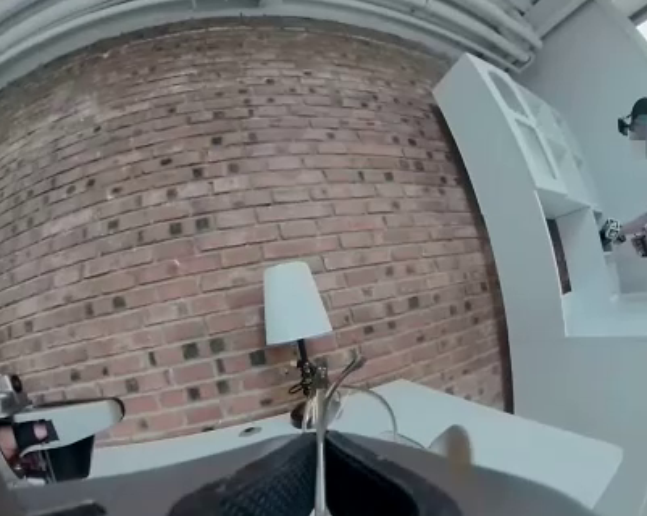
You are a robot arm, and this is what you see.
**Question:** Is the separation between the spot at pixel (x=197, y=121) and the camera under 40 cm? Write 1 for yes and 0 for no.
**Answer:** 0

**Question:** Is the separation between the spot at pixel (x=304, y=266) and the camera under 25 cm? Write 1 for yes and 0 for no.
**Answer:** 0

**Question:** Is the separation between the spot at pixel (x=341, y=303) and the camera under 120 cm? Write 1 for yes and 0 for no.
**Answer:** 1

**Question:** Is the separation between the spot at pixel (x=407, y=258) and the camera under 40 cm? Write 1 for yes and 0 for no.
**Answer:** 0

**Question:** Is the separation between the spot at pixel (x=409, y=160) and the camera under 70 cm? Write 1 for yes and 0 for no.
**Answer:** 0

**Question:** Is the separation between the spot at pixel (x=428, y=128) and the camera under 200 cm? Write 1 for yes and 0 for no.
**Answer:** 1

